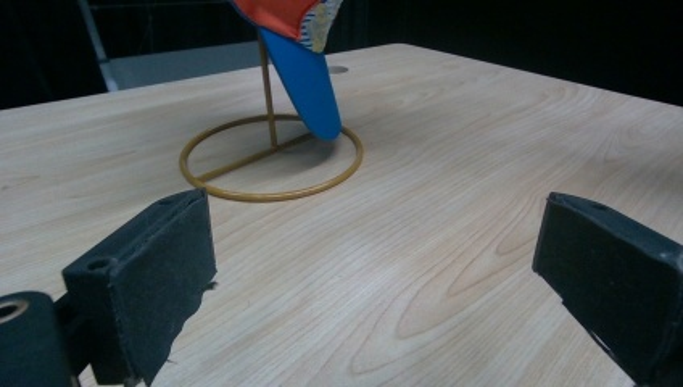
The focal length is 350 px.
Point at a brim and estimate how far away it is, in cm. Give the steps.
Location: (300, 65)
Opposite edges: (287, 38), (336, 136)
Apparent size = √((336 − 287)² + (136 − 38)²) = 110 px
Physical size ≈ 8.0 cm
Depth = focal length × physical size / apparent size = 350 × 8.0 / 110 = 25.5 cm
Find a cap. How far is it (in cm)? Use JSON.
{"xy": [292, 21], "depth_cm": 23.6}
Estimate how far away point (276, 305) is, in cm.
17.8
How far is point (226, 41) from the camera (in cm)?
180.7
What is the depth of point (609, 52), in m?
0.928
